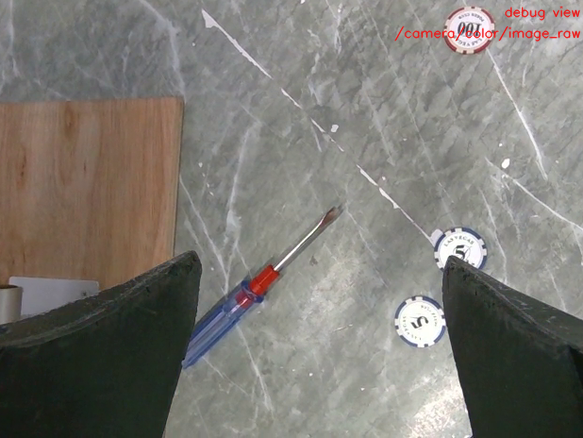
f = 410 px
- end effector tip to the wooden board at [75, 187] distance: 13.4in
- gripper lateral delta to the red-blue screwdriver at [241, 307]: 3.0in to the left
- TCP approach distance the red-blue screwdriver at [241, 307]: 2.9in
